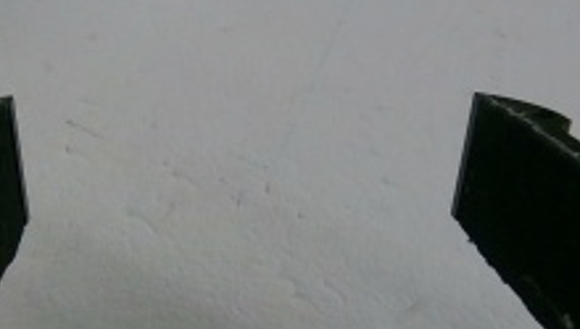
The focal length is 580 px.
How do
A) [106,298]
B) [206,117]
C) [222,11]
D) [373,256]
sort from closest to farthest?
[106,298], [373,256], [206,117], [222,11]

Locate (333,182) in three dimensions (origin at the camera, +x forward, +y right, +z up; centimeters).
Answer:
(18.0, 1.2, -0.6)

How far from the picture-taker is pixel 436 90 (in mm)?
217

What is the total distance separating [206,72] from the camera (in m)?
0.199

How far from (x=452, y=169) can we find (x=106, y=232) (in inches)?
4.34

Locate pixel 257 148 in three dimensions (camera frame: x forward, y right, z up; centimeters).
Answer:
(18.2, -1.1, 0.5)

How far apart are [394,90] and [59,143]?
0.385ft

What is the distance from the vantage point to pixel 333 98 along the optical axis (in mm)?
204

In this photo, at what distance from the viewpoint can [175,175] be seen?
168mm

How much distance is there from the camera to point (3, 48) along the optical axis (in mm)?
186

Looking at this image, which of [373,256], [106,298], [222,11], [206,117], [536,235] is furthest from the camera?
[222,11]

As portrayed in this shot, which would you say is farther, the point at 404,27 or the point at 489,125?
the point at 404,27

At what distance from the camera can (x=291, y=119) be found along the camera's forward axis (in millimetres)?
193

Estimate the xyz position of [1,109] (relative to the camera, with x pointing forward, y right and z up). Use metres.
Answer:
(0.093, -0.050, 0.010)

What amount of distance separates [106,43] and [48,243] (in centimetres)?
8.4

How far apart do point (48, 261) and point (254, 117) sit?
0.267 ft

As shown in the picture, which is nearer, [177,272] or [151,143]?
[177,272]

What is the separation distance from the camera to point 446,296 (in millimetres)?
163

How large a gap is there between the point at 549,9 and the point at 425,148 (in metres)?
0.115

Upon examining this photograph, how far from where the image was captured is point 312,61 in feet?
0.701

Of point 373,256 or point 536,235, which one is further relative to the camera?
point 373,256

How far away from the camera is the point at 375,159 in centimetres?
19.0

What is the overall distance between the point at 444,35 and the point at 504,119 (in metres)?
0.150
